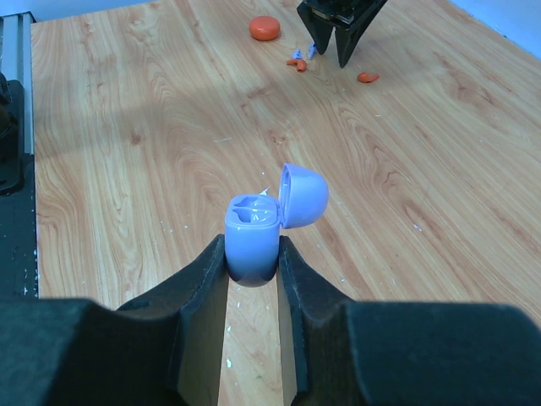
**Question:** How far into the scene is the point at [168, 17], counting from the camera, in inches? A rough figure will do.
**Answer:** 22

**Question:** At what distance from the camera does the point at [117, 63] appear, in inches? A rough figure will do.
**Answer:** 19

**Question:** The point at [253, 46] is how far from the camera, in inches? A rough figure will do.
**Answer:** 20

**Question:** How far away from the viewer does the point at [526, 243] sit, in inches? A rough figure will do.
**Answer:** 12

